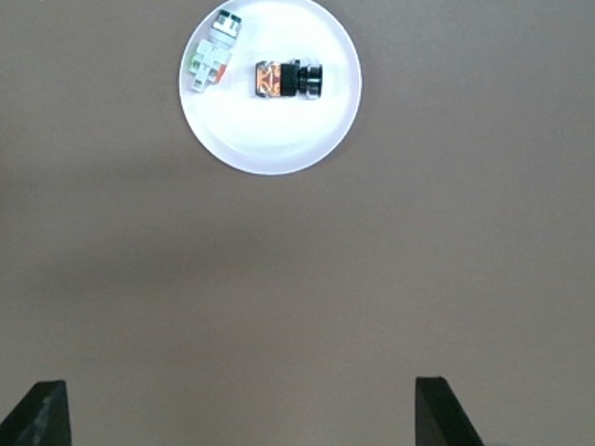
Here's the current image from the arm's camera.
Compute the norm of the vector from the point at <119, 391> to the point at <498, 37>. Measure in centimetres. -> 57.0
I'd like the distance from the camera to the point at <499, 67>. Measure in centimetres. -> 60.1
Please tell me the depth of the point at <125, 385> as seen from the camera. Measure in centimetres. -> 68.5
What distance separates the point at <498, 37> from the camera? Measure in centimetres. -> 59.4
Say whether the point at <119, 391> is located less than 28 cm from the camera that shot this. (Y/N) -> N
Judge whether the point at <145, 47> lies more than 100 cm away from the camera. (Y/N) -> N
